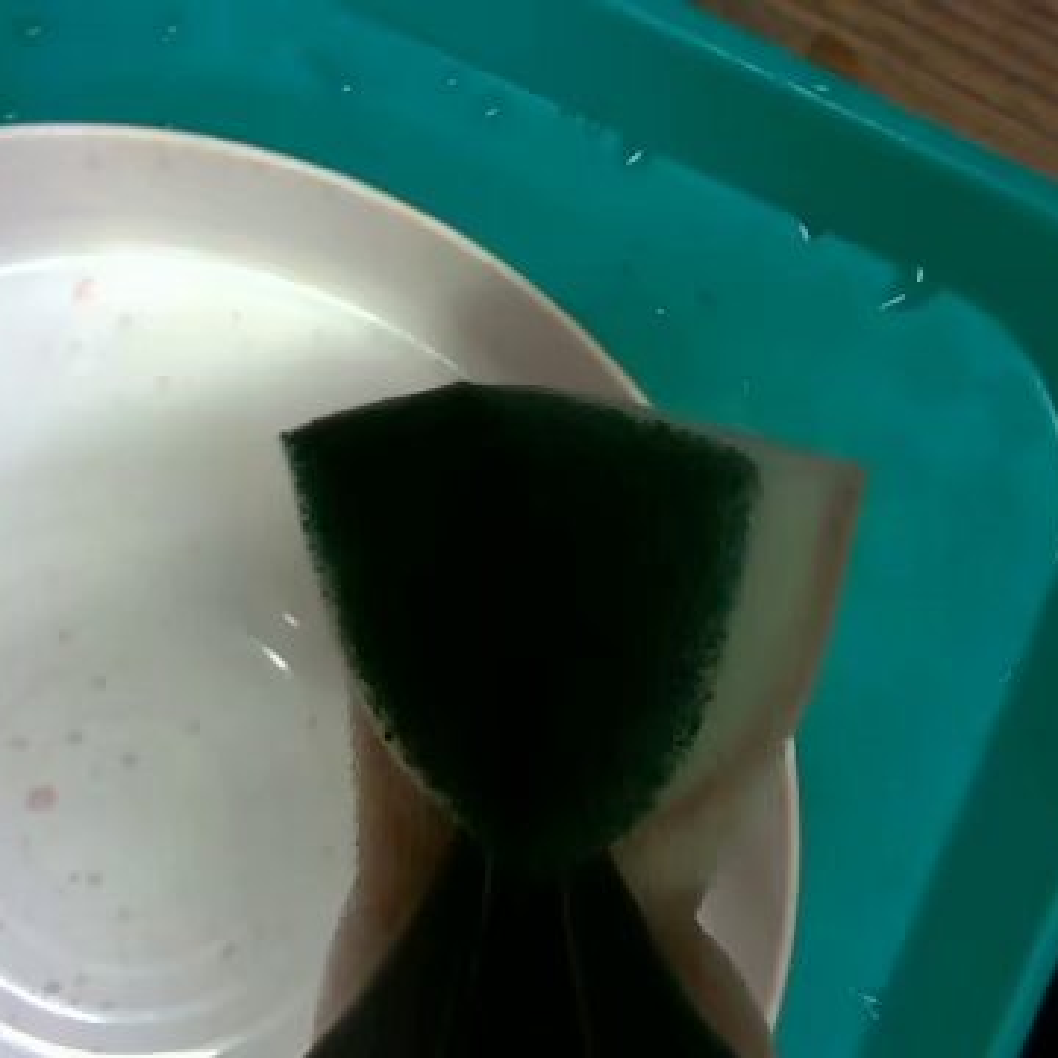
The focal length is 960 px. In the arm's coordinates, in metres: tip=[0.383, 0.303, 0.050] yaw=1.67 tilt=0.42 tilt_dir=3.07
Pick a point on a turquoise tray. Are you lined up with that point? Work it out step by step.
Turquoise tray: at (853, 292)
Spot straight below the gripper: (494, 748)
Gap right in the image ~ 0.056 m
Gap up in the image ~ 0.071 m
Image right, in the arm's axes = (cos(yaw), sin(yaw)) = (cos(1.67), sin(1.67)) = (-0.099, 0.995)
Image up, in the arm's axes = (-sin(yaw), cos(yaw)) = (-0.995, -0.099)
Move = gap right * image right + gap up * image up = 0.056 * (-0.099, 0.995) + 0.071 * (-0.995, -0.099) = (-0.076, 0.049) m
Target = tip + move = (0.383, 0.303) + (-0.076, 0.049) = (0.307, 0.352) m
Distance to move = sqrt((-0.076)**2 + 0.049**2) = 0.090 m
Lined up (within 0.02 m)? 0.090 >= 0.02, so no
